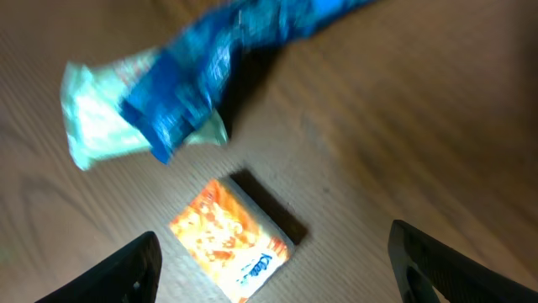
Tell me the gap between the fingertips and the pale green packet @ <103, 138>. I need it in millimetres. 165 mm.
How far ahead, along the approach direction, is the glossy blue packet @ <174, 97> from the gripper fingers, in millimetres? 86 mm.
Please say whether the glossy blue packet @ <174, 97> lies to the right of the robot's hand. Nope.
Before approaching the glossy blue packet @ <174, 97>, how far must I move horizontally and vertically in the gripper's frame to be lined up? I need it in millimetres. Left by 55 mm, up by 33 mm.
